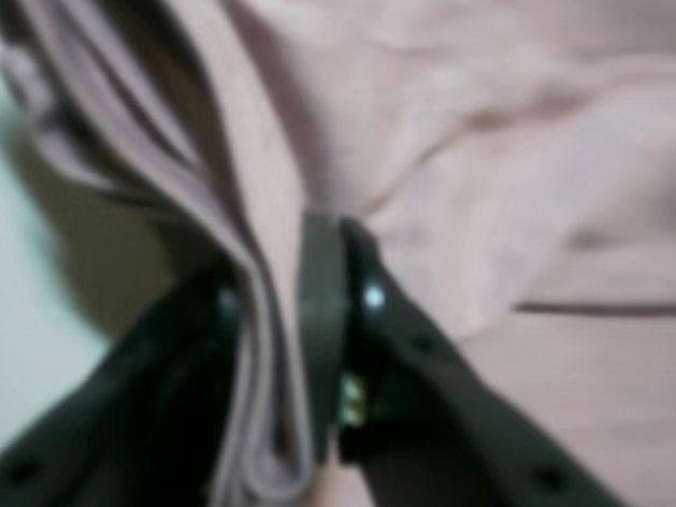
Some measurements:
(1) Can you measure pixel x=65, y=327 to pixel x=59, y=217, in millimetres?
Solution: 26 mm
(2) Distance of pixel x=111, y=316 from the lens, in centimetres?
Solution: 13.5 cm
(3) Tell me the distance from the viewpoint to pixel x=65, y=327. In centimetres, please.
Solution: 13.2 cm
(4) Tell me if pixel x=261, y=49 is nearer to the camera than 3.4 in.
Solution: no
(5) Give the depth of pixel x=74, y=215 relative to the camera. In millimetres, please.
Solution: 129 mm
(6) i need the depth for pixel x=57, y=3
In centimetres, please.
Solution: 10.6 cm
